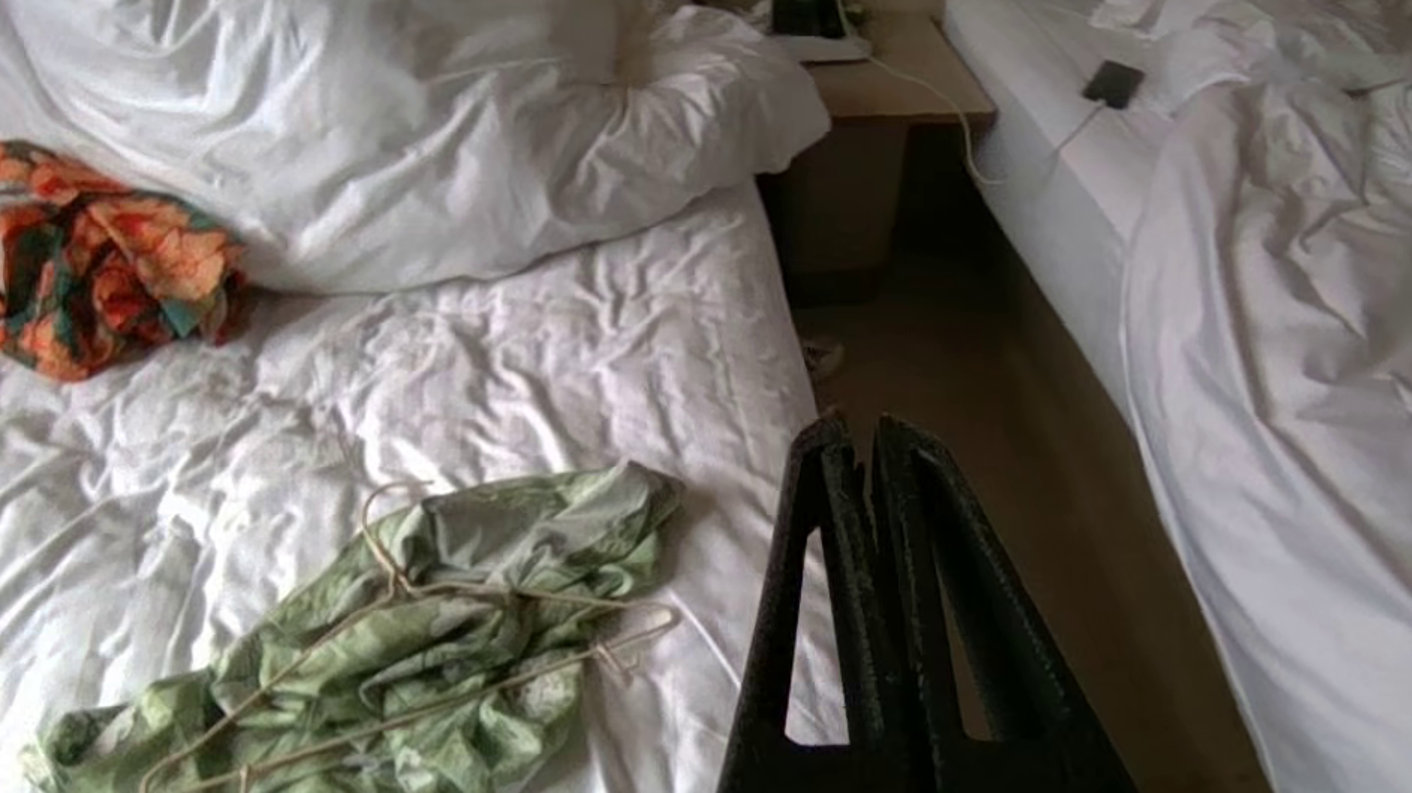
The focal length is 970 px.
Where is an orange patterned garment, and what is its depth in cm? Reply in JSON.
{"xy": [59, 256], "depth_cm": 98.5}
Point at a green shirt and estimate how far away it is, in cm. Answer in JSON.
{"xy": [431, 720], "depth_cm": 73.9}
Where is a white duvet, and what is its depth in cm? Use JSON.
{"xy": [357, 90], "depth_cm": 103.7}
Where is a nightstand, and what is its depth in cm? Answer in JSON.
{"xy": [897, 92], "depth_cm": 178.5}
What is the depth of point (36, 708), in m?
0.755
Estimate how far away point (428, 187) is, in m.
1.085
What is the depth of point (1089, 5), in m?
1.904
